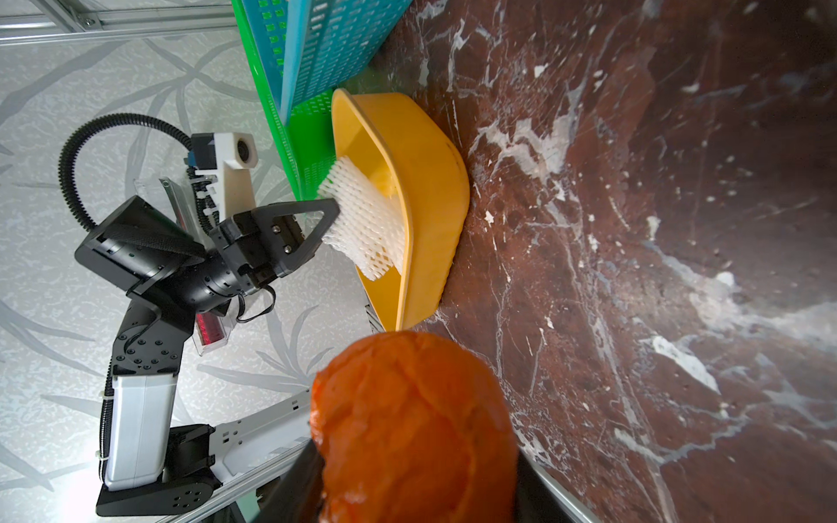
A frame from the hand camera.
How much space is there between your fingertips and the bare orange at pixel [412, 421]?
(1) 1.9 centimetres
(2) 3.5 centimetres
(2)
